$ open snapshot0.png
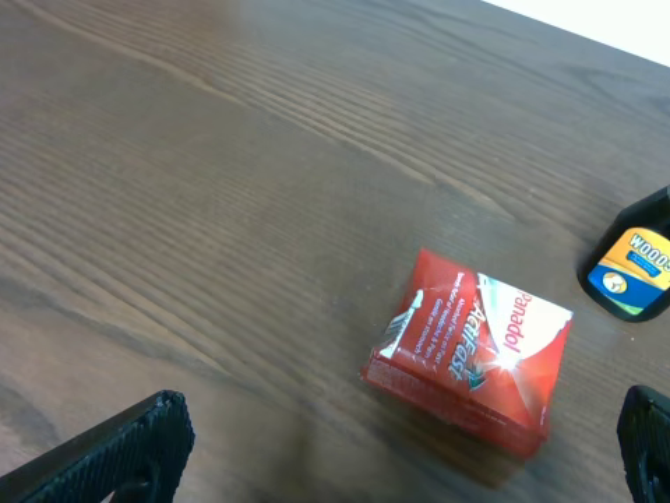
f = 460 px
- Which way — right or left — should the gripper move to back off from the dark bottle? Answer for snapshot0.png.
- left
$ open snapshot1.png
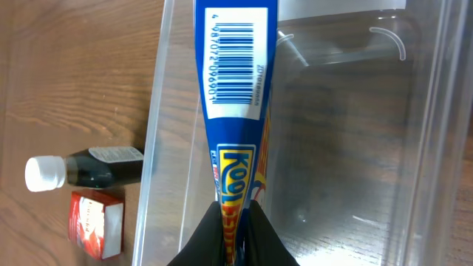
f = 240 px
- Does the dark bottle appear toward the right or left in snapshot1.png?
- left
